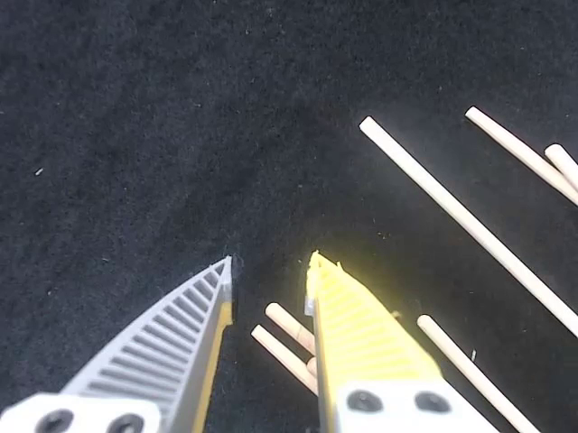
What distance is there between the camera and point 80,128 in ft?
0.506

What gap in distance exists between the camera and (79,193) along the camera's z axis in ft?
0.494

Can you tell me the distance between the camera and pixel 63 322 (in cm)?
14.3

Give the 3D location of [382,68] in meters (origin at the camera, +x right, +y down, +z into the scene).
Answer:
(0.042, -0.058, 0.168)

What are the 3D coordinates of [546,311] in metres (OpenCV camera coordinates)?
(0.104, 0.039, 0.160)

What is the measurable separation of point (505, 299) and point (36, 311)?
0.172 meters

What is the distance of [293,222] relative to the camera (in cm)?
15.6

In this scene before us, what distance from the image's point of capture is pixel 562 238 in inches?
6.48

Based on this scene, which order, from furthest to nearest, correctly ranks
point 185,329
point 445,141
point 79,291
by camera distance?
1. point 445,141
2. point 79,291
3. point 185,329

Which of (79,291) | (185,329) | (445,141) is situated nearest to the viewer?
(185,329)

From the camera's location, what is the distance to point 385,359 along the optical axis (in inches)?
3.46

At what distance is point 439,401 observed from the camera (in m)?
0.075

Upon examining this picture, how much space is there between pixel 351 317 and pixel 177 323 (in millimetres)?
43

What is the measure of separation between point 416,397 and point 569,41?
17.9 centimetres

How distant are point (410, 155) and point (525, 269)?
0.206ft

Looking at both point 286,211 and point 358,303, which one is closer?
point 358,303

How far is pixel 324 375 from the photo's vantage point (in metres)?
0.089

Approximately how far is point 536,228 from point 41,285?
18.8cm

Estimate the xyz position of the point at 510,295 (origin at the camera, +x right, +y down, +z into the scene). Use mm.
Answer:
(90, 33, 160)

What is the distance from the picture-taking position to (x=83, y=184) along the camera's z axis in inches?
5.95

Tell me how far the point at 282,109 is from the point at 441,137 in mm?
65

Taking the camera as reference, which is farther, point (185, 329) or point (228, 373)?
point (228, 373)
